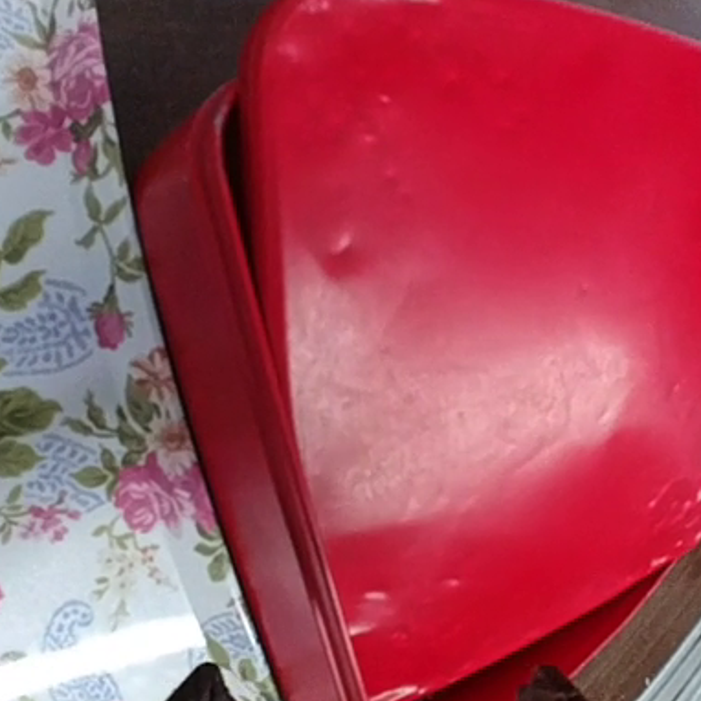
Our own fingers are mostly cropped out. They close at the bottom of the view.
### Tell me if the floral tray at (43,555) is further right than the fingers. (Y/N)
N

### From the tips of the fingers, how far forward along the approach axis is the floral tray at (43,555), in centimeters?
3.9 cm ahead.

